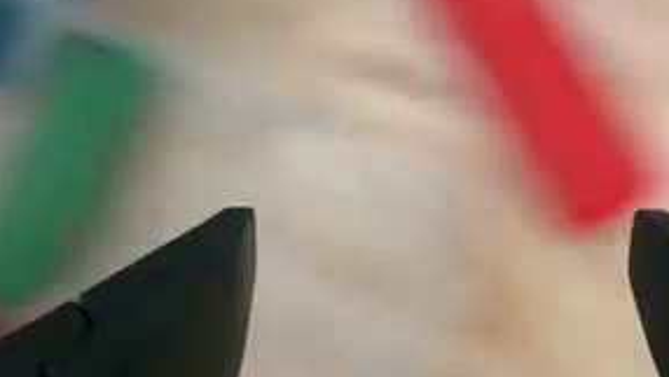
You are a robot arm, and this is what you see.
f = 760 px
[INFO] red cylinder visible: 1
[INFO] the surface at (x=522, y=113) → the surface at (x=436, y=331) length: 8.5 centimetres
